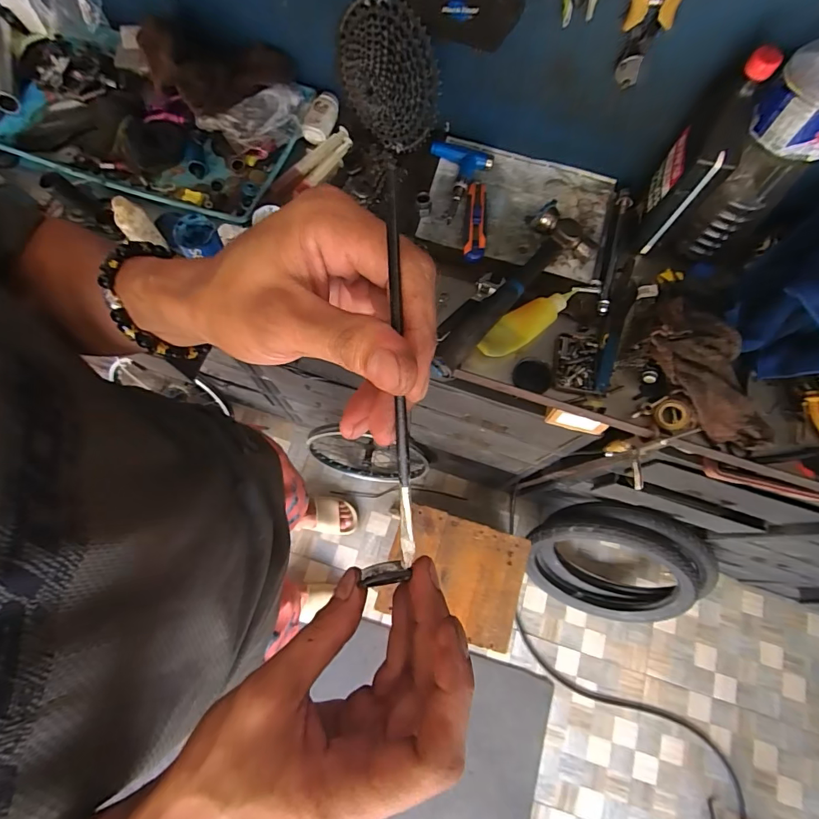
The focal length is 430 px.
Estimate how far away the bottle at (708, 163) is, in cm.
58.6
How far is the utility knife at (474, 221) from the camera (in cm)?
69.7
